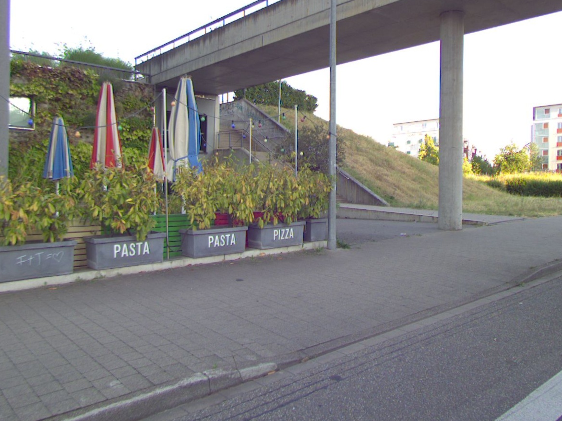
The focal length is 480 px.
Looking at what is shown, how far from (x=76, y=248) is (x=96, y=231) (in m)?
0.34

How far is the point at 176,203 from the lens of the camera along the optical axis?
7.48m

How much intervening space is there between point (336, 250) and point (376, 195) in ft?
39.6

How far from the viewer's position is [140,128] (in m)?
21.0

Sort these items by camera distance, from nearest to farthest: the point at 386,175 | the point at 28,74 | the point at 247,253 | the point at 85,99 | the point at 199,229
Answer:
the point at 199,229 → the point at 247,253 → the point at 28,74 → the point at 85,99 → the point at 386,175

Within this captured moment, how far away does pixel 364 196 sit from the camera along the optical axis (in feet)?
67.9

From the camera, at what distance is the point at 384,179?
22954 millimetres

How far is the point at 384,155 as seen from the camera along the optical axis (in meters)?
28.6

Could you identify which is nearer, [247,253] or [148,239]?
[148,239]

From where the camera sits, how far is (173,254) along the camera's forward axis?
7511 mm

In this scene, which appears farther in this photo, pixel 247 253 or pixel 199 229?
pixel 247 253

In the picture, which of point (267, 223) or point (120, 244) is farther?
point (267, 223)

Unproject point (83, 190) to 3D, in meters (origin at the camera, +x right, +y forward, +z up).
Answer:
(-2.52, 6.10, 0.25)

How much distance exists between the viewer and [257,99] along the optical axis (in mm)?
28000

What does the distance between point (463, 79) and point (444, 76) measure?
48 cm

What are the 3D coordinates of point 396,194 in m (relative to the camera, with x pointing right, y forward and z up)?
(5.21, 21.41, 0.72)

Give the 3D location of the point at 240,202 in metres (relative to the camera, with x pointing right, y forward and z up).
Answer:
(-0.66, 7.81, 0.14)

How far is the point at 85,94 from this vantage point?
19.4 meters

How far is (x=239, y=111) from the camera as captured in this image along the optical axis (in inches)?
1086

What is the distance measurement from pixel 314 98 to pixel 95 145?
21282mm

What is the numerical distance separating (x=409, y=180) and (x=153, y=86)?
13.7 m

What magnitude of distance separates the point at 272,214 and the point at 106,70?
14575mm

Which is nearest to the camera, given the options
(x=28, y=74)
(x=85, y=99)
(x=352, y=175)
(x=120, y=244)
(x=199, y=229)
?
(x=120, y=244)
